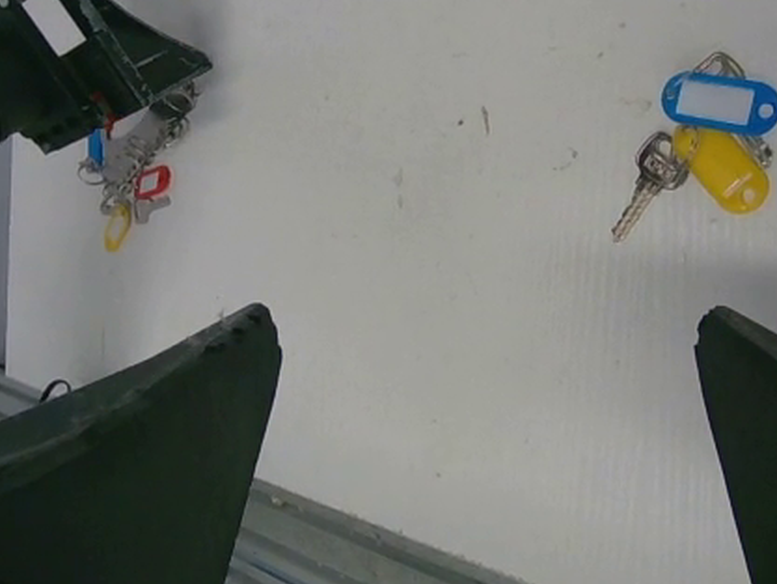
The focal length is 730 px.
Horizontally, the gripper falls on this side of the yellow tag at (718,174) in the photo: left
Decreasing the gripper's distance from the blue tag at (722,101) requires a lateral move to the right.
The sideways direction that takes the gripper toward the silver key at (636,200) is right.
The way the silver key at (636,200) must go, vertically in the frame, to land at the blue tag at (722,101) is up.
